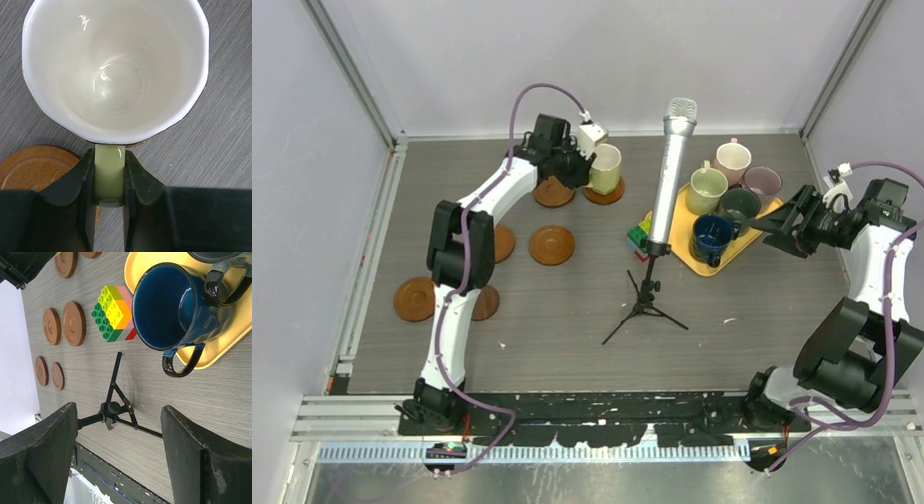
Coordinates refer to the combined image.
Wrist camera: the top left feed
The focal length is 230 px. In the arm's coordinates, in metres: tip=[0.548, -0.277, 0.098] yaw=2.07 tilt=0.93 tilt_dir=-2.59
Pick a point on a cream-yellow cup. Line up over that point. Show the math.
Cream-yellow cup: pixel (115, 68)
Where the gripper would land: (108, 154)
Error right in the image ~ 0.006 m
Error up in the image ~ 0.056 m
Image right, in the arm's axes = (cos(yaw), sin(yaw)) = (cos(2.07), sin(2.07)) = (-0.479, 0.878)
Image up, in the arm's axes = (-sin(yaw), cos(yaw)) = (-0.878, -0.479)
Move = error right * image right + error up * image up = 0.006 * (-0.479, 0.878) + 0.056 * (-0.878, -0.479) = (-0.052, -0.022) m
Target = tip + move = (0.548, -0.277) + (-0.052, -0.022) = (0.496, -0.299) m
Length of the move = sqrt((-0.052)**2 + (-0.022)**2) = 0.056 m
Lined up before the move (within 0.02 m)? 0.056 >= 0.02, so no
